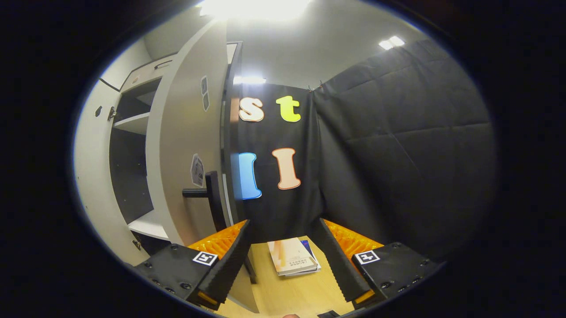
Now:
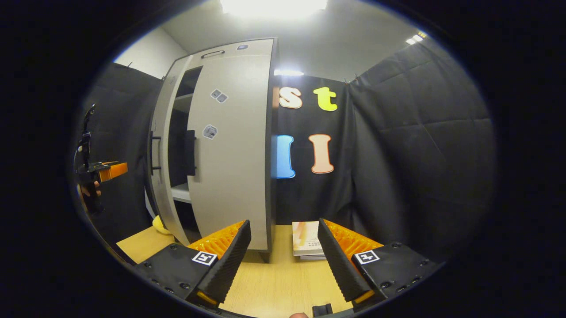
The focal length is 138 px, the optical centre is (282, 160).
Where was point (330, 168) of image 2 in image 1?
[297, 182]
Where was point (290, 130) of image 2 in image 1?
[252, 146]
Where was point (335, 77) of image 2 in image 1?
[298, 84]
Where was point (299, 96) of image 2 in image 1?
[260, 107]
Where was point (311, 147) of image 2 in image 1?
[275, 162]
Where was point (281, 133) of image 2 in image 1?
[242, 150]
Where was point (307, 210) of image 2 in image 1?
[280, 227]
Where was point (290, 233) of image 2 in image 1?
[268, 254]
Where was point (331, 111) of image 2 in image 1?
[295, 121]
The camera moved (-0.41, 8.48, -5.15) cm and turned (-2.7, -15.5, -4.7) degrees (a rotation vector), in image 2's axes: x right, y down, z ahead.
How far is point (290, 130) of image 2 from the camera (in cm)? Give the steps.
In image 1: (252, 146)
Lens distortion: small
Without the rotation = (252, 146) rotated by (2.7, 15.5, 4.7) degrees = (291, 139)
Disparity in y = 139 - 130 = 9 px, too small to triangulate
Depth ≈ 91.6 cm
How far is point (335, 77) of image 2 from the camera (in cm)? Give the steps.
In image 1: (298, 84)
Lens distortion: too large to triangulate
Depth ≈ 105.1 cm
